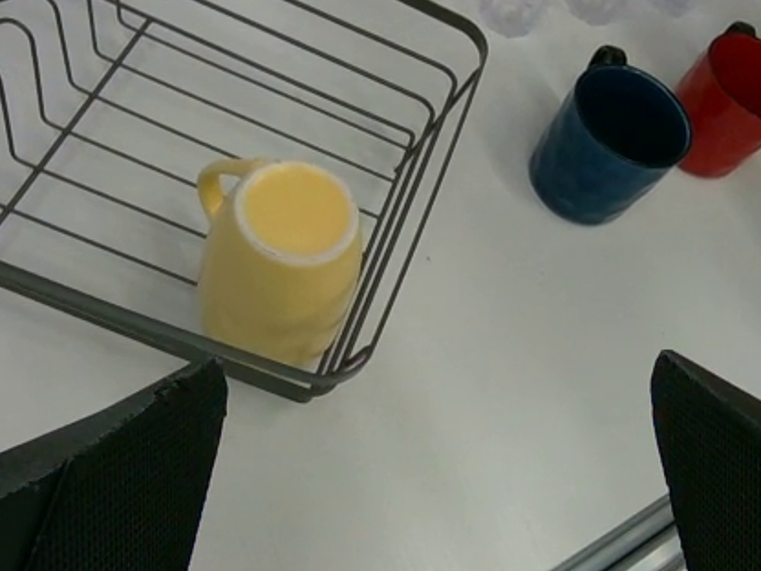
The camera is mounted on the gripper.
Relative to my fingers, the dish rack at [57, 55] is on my left.
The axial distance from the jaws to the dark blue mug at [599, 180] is 10.9 inches.
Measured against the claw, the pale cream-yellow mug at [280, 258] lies left.
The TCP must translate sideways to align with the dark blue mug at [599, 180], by 4.3 inches right.
